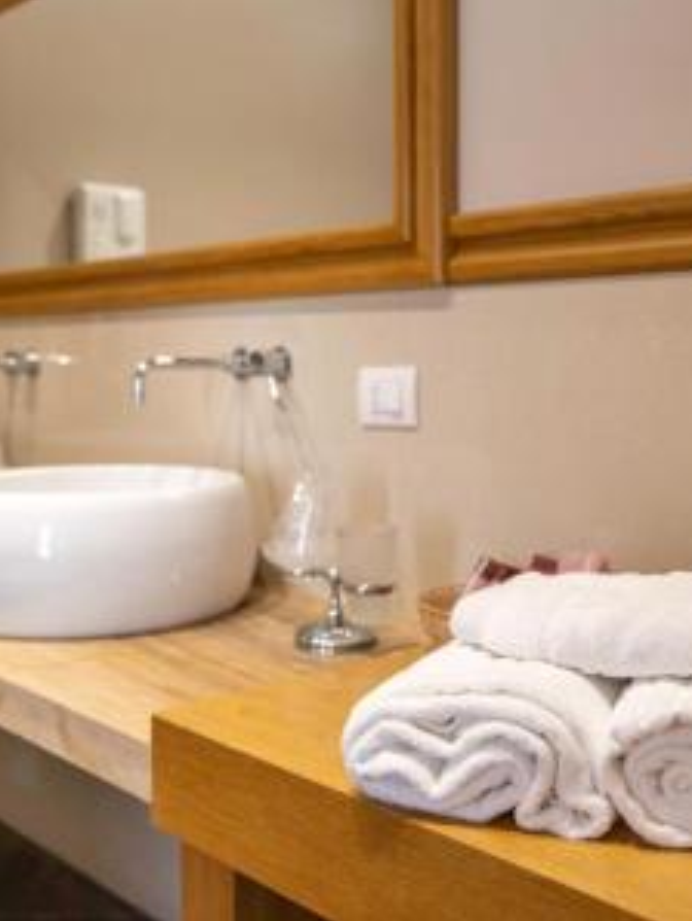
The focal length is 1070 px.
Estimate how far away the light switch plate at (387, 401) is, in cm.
138.9
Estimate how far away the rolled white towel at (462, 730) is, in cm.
69.7
